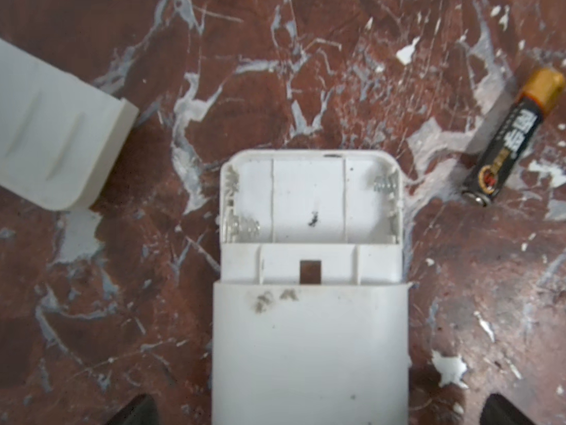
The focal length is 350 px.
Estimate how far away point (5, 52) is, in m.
0.111
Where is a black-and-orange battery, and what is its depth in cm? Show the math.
Location: (543, 89)
Opposite edges: (473, 201), (554, 70)
Apparent span = sqrt((554 - 473)**2 + (201 - 70)**2) = 154 px
True span ~ 4.4 cm
Distance = focal length * true span / apparent span = 350 * 4.4 / 154 = 10.0 cm
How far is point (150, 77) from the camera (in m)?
0.114
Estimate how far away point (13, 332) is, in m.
0.110
